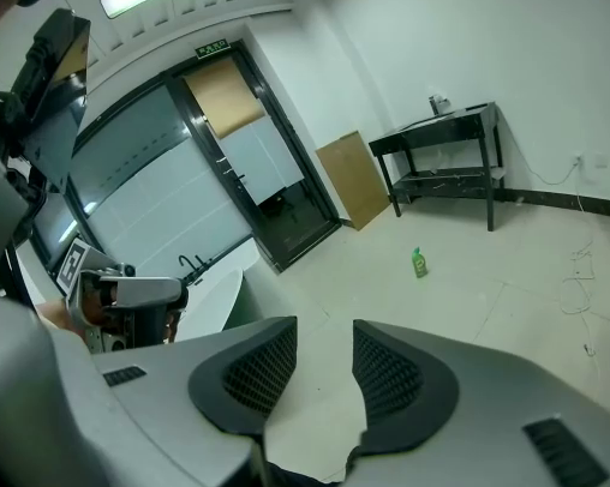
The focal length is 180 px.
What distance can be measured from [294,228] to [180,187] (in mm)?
1275

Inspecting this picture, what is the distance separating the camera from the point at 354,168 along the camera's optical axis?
69.86 inches

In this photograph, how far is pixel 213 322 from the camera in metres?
1.004

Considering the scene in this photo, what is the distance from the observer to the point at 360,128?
1689 mm

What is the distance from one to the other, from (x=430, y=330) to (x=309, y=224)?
1685mm

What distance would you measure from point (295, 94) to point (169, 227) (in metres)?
1.767

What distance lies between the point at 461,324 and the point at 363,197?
5.018 ft

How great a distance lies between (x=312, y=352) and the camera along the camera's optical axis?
105.6cm

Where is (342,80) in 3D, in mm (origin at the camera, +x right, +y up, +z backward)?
(333, 1642, -1413)

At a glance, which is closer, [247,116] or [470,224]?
[470,224]

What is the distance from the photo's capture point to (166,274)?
1.676m

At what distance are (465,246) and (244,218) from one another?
6.468 feet

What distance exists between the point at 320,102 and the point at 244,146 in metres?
0.885

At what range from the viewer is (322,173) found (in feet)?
6.185

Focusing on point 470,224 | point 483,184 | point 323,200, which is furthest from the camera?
point 323,200

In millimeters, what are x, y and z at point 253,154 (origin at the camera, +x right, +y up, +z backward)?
(-547, 918, -1755)

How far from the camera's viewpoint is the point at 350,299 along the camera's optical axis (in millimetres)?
1249

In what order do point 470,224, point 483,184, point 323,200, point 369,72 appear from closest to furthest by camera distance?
point 483,184, point 470,224, point 369,72, point 323,200

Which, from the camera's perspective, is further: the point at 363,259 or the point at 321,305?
the point at 363,259

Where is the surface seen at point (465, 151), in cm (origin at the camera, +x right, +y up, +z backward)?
(131.6, 76.7, -105.7)

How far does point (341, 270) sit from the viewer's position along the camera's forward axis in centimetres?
156.5

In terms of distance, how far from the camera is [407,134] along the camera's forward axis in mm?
1033

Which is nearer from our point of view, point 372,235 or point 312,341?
point 312,341
